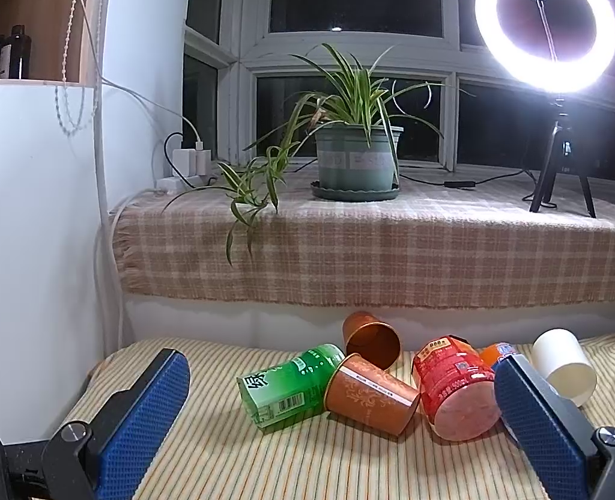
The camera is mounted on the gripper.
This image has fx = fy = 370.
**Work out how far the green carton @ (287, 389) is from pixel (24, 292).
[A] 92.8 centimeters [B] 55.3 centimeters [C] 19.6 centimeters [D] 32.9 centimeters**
D

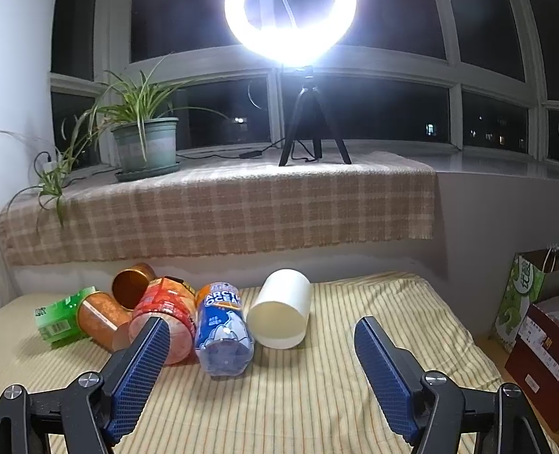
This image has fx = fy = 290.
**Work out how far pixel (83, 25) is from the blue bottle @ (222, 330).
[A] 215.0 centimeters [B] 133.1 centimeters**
B

